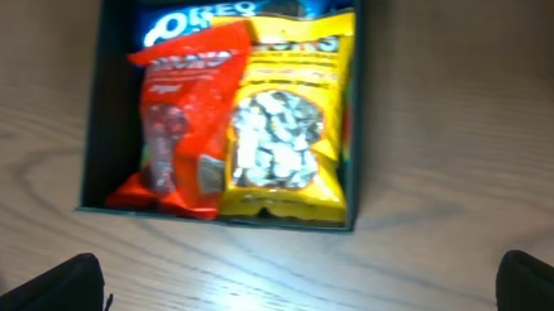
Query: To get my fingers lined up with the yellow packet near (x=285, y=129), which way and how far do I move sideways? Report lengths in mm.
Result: To be in line with the yellow packet near (x=285, y=129), the fingertips should slide 7 millimeters left.
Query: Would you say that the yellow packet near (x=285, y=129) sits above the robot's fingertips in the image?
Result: Yes.
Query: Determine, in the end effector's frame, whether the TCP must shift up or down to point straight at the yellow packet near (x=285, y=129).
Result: To aim directly at the yellow packet near (x=285, y=129), the end effector must shift, in its own frame, down.
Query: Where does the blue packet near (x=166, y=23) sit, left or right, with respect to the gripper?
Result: To grasp the blue packet near (x=166, y=23), the jaws have to slide left.
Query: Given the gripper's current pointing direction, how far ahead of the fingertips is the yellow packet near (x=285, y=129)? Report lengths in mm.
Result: The approach-axis offset between the TCP and the yellow packet near (x=285, y=129) is 202 millimeters.
